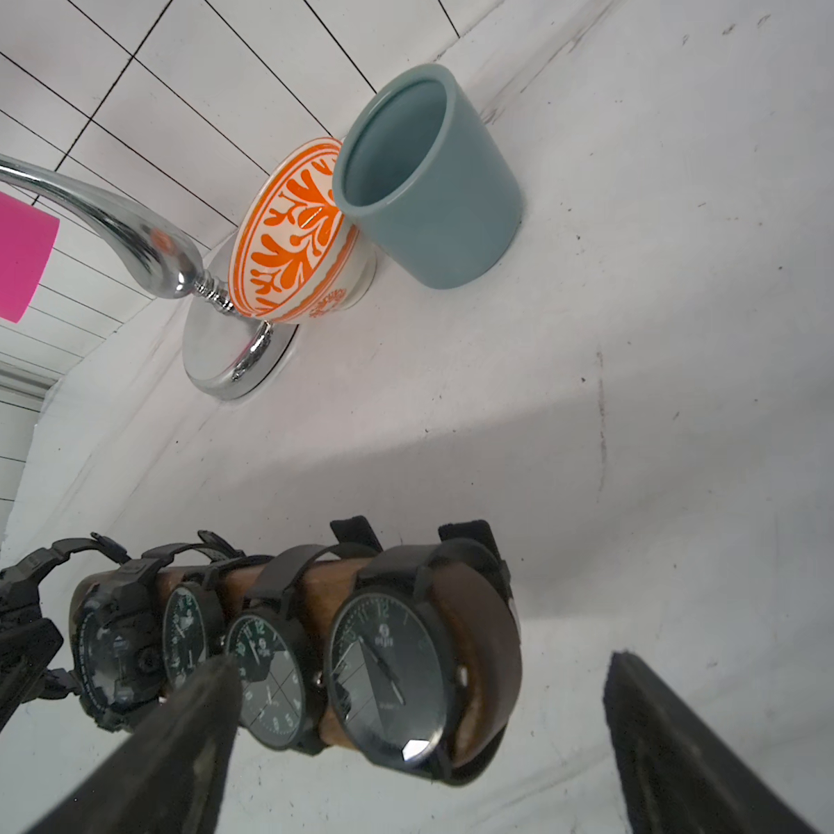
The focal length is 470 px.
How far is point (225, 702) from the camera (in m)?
0.089
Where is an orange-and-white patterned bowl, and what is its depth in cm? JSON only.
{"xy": [278, 276], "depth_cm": 33.4}
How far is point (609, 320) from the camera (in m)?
0.208
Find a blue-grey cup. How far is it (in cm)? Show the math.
Location: (426, 189)
Edges: (360, 227), (493, 140)
Apparent span = sqrt((493 - 360)^2 + (227 - 140)^2) = 159 px
Physical span ≈ 7.4 cm
Distance from the camera = focal length * physical span / apparent span = 470 * 7.4 / 159 = 21.9 cm
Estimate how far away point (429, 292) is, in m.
0.283
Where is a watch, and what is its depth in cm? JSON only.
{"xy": [393, 670], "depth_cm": 12.0}
